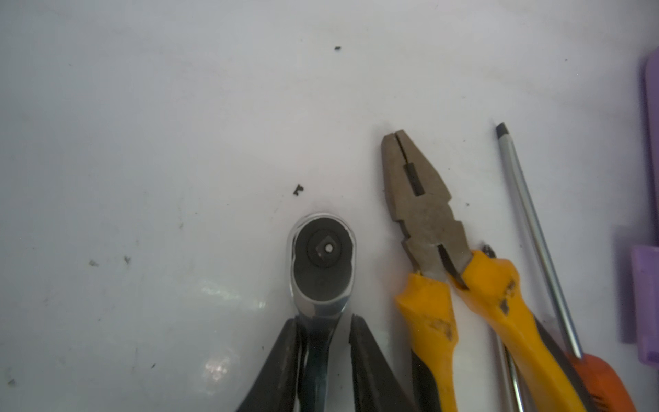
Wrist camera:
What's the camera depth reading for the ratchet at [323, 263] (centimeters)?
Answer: 8.6 cm
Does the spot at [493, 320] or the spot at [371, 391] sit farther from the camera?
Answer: the spot at [493, 320]
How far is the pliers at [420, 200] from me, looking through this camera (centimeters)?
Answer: 9.6 cm
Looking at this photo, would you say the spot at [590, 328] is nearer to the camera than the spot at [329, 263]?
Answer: no
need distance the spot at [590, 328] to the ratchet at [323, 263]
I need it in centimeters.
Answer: 13.1 cm
